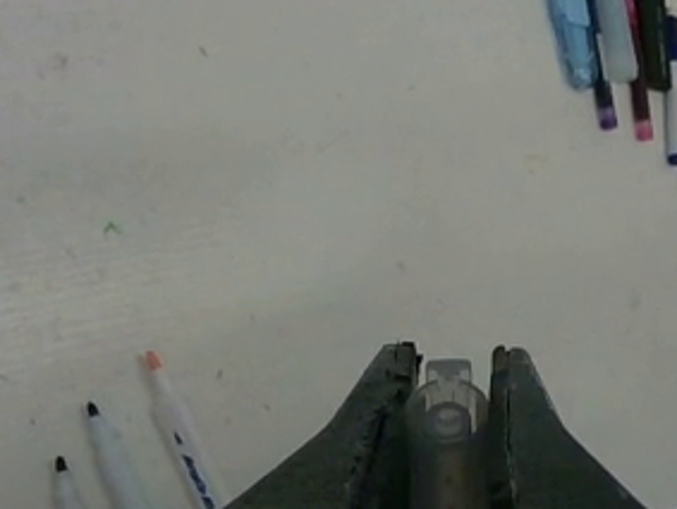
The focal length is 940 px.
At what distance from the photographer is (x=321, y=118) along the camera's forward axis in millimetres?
436

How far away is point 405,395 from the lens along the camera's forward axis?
0.399ft

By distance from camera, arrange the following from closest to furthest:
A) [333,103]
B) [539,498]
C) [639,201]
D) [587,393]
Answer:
[539,498], [333,103], [587,393], [639,201]

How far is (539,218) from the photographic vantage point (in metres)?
0.49

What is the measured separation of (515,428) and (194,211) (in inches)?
11.91

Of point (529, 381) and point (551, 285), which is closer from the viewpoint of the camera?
point (529, 381)

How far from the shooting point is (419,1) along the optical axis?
0.48 meters

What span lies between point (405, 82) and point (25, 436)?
23.4cm

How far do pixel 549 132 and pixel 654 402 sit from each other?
0.531 ft

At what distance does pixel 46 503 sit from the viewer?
34.5 centimetres

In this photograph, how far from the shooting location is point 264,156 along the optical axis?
416 millimetres

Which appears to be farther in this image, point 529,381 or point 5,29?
point 5,29

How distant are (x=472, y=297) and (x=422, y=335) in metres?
0.04

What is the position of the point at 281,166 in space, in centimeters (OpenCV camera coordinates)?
(-2.4, -3.9, 41.9)

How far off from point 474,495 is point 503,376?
1.7 cm

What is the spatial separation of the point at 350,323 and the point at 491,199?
0.11 metres

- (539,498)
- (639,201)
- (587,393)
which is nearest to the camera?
(539,498)

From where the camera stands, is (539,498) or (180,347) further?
(180,347)

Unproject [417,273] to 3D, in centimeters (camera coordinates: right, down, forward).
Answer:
(3.8, 0.9, 44.2)

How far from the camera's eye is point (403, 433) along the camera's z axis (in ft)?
0.36

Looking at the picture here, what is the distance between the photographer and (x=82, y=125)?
0.38m

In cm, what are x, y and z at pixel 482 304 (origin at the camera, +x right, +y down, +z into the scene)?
(7.1, 2.5, 45.6)

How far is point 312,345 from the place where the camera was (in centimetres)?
40.7
